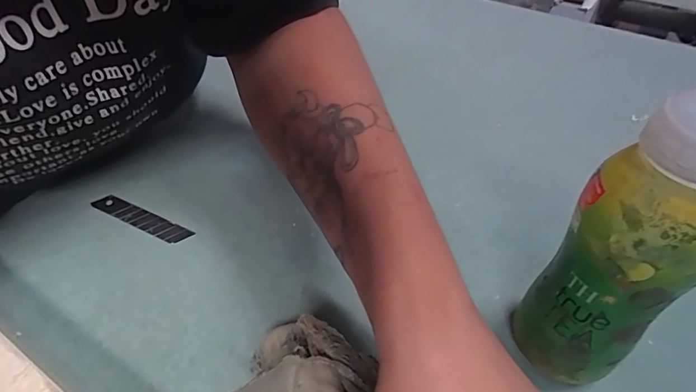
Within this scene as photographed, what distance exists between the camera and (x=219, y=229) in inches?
13.55

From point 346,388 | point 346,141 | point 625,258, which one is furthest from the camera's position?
point 346,141

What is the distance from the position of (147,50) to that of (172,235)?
0.478ft

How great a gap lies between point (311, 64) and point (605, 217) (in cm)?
17.3

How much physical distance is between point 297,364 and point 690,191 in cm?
17.8

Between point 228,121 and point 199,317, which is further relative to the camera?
point 228,121

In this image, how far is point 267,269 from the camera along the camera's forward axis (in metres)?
0.317

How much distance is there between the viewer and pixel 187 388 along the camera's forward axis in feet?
0.853

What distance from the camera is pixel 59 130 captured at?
0.876 ft

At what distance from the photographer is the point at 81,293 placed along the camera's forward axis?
30.6cm

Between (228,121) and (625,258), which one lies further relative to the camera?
(228,121)

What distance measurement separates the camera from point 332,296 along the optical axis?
0.297 metres

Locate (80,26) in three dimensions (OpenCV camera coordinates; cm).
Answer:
(-15.1, -9.6, 23.8)

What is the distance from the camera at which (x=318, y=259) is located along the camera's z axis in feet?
1.045

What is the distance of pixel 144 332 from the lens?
0.285 m

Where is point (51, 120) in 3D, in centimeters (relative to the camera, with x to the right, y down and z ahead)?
(-18.0, -4.6, 25.6)

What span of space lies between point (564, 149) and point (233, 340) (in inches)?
15.29

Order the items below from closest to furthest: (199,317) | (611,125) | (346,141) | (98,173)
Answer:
(346,141) → (199,317) → (98,173) → (611,125)

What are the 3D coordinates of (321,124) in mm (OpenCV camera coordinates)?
(-15, -39, 231)

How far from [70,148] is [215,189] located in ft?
0.377

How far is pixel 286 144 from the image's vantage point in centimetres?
25.3

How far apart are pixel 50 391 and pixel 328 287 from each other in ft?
0.549

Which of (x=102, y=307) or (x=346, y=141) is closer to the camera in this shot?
(x=346, y=141)
